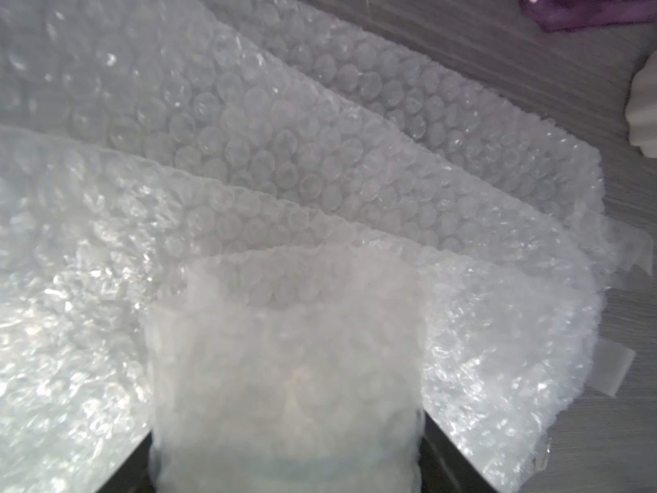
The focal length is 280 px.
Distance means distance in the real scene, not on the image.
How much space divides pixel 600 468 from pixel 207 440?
0.983 feet

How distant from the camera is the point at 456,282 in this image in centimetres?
13.7

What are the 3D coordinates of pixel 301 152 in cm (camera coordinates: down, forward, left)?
(-3.4, 10.8, 1.1)

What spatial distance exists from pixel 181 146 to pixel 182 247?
0.109ft

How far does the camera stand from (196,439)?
0.067 metres

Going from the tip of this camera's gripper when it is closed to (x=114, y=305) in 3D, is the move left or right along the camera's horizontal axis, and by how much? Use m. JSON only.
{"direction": "left", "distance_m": 0.065}

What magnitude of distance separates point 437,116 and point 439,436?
4.60 inches

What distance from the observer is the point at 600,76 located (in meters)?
0.166

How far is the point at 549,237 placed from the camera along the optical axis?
6.22 inches

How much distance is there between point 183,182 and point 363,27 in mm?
92

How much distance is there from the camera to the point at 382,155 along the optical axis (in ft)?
0.394

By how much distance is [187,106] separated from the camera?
90 mm

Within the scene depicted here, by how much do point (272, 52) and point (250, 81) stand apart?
1.4 centimetres

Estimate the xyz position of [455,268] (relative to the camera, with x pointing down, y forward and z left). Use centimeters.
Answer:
(1.0, 13.6, -5.8)

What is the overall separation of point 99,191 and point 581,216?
0.229 meters

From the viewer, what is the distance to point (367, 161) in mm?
118

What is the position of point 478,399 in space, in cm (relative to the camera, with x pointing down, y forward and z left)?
(7.2, 14.8, -7.4)

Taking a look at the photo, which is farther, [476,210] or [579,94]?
[579,94]

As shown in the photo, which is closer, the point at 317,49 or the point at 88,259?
the point at 88,259

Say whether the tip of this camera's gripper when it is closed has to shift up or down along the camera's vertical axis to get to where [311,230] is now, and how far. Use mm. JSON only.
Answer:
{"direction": "up", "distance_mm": 57}

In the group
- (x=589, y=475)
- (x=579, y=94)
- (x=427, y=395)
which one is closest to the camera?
(x=427, y=395)

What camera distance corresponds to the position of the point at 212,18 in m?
0.091

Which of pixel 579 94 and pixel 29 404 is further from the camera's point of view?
pixel 579 94

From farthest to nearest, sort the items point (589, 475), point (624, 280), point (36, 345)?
1. point (589, 475)
2. point (624, 280)
3. point (36, 345)

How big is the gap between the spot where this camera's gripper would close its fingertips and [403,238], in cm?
7.7

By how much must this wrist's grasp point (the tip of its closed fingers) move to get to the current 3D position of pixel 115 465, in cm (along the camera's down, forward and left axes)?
(2.9, 0.4, 7.3)

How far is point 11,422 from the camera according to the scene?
8.4 centimetres
